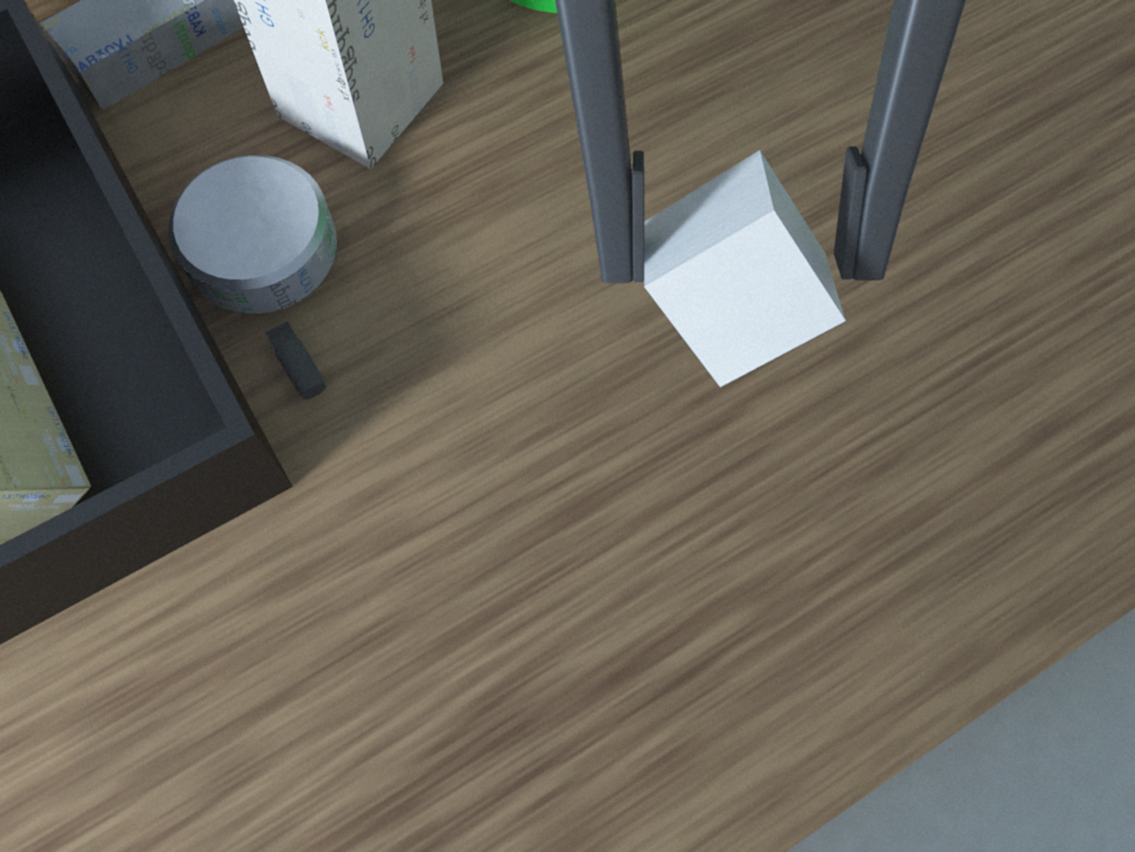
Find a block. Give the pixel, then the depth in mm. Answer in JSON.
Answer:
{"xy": [740, 271], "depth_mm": 205}

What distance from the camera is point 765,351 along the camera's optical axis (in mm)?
215

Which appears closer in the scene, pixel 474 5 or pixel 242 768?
pixel 242 768

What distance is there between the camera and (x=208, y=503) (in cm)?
50.6

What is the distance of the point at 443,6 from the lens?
0.662m

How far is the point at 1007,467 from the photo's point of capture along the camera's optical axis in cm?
55.2

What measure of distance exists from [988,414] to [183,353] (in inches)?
17.13

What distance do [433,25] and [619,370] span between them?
8.77 inches

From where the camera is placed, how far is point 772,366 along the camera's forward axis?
57.2 centimetres

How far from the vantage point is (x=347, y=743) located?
0.496m

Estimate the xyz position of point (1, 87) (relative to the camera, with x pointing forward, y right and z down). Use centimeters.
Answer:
(59.9, -32.3, -19.3)

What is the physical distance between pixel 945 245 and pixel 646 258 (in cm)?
44.0

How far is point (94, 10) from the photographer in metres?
0.612

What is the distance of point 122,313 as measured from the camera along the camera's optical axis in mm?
575

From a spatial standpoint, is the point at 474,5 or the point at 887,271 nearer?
the point at 887,271

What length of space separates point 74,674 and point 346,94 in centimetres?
32.3

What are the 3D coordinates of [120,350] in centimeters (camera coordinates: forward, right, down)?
(56.7, -24.1, -4.1)

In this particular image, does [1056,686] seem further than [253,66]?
No
